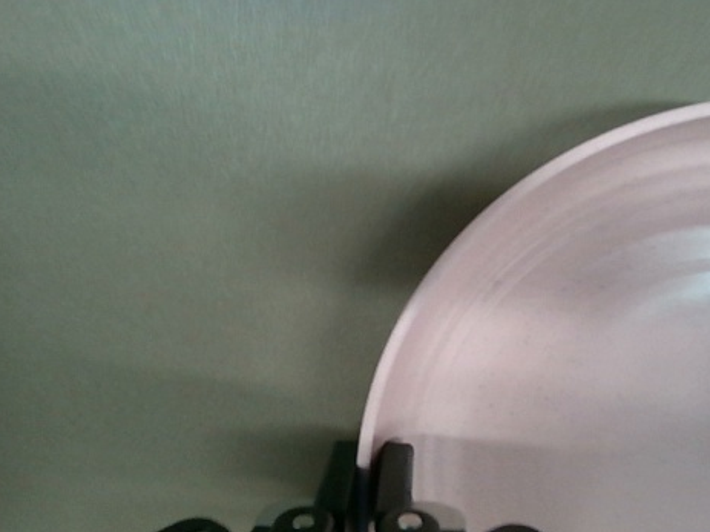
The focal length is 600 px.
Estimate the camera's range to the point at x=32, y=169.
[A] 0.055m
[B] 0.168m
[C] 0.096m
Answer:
[B] 0.168m
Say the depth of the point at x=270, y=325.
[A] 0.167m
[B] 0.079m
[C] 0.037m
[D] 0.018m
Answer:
[A] 0.167m
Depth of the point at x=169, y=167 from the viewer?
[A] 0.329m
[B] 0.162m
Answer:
[B] 0.162m
